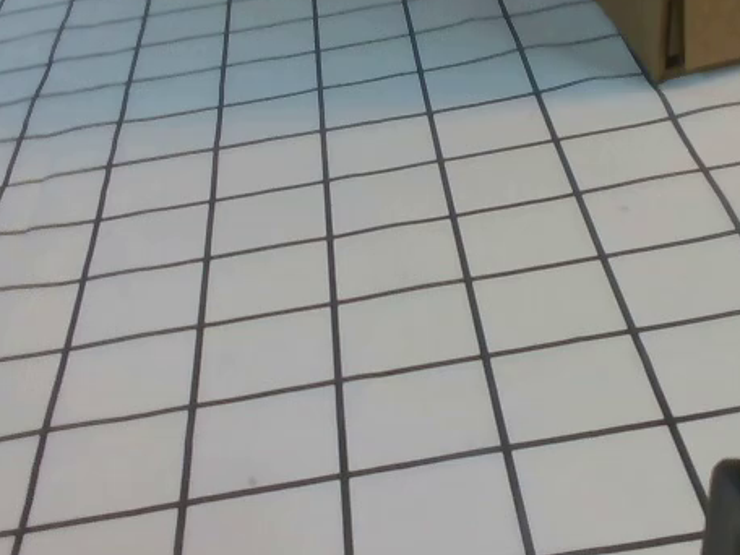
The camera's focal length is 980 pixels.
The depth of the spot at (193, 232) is 39.8 centimetres.
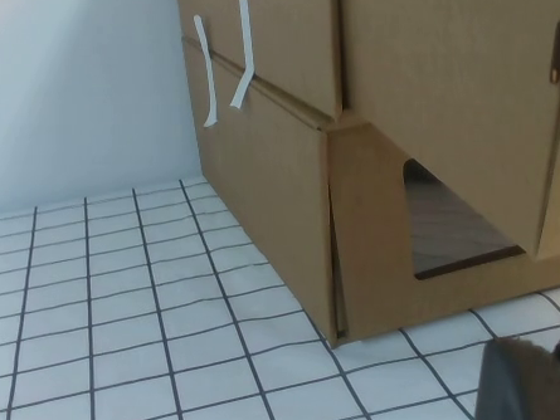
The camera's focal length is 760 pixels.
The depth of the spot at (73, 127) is 70.6 centimetres.
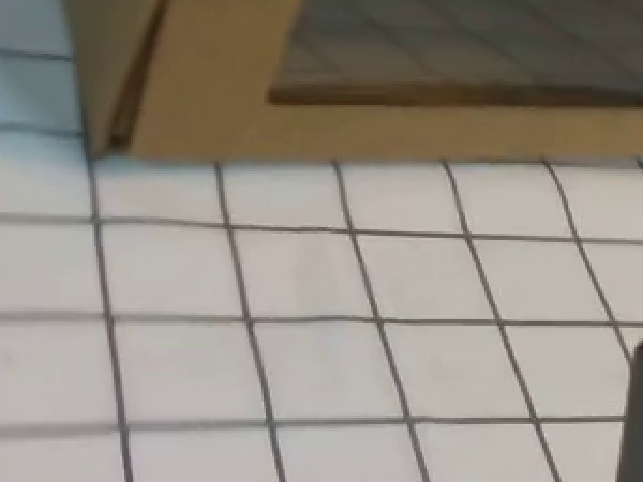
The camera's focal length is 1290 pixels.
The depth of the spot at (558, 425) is 45.5 centimetres.
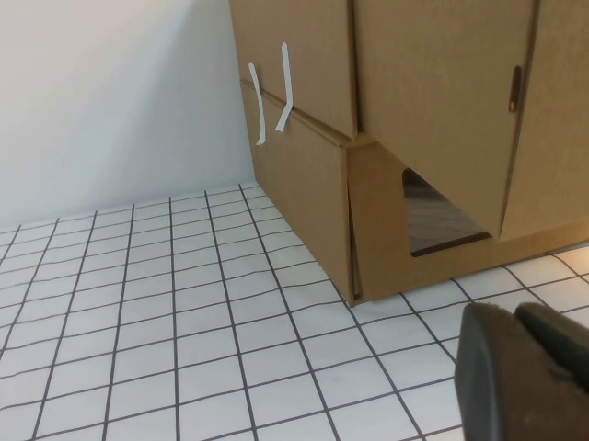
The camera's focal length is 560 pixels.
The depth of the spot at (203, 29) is 65.7 centimetres.
